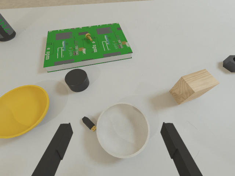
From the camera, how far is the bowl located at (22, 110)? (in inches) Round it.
8
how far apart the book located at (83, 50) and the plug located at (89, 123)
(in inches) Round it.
7
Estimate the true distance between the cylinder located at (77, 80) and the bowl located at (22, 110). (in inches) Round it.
4
